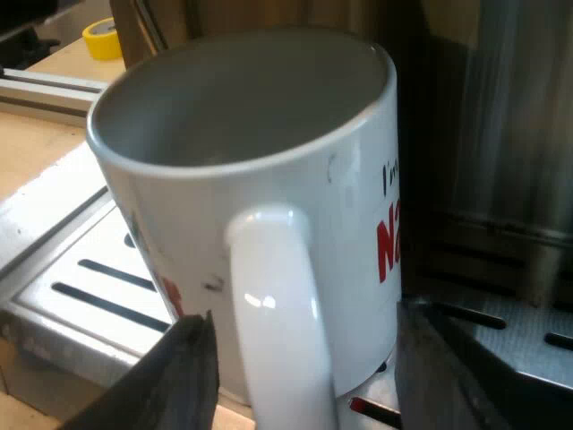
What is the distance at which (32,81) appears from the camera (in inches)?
20.69

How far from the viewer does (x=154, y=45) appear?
0.821ft

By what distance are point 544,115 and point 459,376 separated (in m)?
0.141

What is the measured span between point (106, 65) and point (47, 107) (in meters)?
0.103

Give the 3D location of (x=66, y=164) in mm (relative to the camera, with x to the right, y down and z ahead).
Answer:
(-136, -36, 328)

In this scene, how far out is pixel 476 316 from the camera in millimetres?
199

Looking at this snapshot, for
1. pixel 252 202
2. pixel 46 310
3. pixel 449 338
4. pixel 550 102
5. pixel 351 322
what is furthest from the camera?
pixel 46 310

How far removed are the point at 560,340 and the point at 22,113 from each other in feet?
1.624

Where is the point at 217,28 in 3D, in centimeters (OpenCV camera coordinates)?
(-3.3, -8.4, 23.4)

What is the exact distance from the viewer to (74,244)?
0.261 metres

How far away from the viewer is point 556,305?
0.198 meters

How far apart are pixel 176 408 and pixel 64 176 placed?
0.850 ft

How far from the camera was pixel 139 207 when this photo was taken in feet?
0.430

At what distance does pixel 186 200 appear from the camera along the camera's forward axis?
12.1cm

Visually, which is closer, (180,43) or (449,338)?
(449,338)

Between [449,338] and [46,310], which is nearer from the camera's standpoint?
[449,338]

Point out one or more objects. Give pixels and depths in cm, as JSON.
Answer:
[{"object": "grey metal rail", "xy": [45, 85], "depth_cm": 50.9}]

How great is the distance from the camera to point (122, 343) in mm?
210
